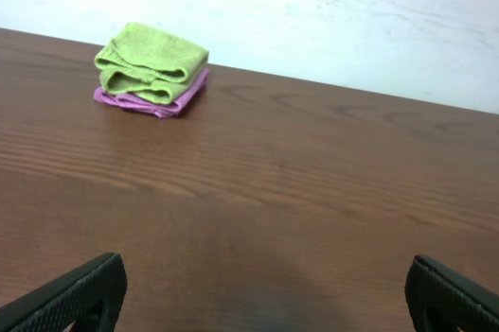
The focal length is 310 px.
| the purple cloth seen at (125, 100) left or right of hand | left |
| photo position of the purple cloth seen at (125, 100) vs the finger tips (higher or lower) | higher |
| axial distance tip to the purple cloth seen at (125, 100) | 13 in |
